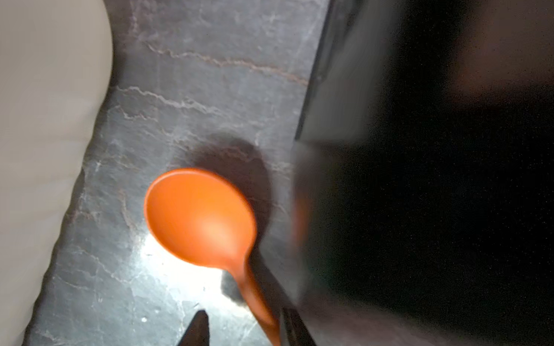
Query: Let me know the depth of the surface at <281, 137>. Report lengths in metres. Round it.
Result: 0.10
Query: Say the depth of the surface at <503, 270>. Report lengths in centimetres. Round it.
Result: 10
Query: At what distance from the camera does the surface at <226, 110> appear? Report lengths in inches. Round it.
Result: 4
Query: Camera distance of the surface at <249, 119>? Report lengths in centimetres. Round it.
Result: 10
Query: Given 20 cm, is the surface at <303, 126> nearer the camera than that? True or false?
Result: true
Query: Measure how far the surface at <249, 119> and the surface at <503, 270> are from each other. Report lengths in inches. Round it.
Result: 4
